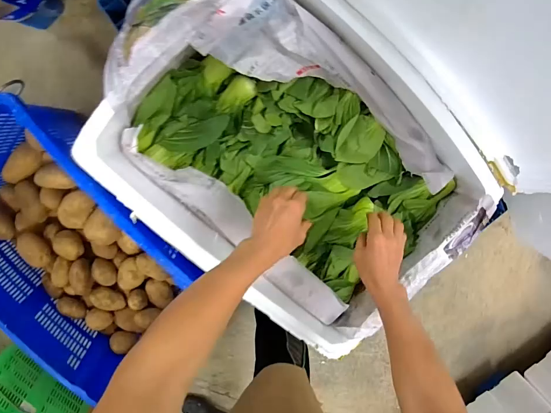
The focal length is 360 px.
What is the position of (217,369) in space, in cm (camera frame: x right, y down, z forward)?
(-20.9, 56.6, 115.8)

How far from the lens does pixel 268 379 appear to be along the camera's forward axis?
583 mm

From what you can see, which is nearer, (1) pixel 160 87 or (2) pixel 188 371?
(2) pixel 188 371

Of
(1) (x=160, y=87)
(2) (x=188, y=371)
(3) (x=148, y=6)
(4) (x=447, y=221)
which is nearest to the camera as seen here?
(2) (x=188, y=371)

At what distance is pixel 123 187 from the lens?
0.513 m

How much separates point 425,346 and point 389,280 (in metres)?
0.122

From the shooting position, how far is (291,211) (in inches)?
19.46

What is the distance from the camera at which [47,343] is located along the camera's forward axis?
0.744m

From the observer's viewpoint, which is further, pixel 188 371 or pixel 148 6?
pixel 148 6

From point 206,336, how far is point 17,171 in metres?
0.738

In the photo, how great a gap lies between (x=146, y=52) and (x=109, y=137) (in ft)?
0.493

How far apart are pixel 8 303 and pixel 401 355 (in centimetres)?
91.1

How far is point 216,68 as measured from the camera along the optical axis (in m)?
0.594

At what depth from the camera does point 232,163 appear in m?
0.635

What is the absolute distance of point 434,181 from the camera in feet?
1.912

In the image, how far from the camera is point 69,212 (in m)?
0.805

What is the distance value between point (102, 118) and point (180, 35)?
164 mm

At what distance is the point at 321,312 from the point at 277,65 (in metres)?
0.444

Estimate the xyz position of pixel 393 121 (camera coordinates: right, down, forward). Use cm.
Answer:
(19.9, -14.8, 57.8)

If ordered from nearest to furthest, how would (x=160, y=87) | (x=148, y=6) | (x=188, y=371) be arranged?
(x=188, y=371) < (x=148, y=6) < (x=160, y=87)

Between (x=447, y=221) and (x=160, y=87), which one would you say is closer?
(x=160, y=87)

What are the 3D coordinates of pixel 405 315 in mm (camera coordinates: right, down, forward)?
(176, 145, 446)

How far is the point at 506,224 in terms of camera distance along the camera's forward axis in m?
1.055
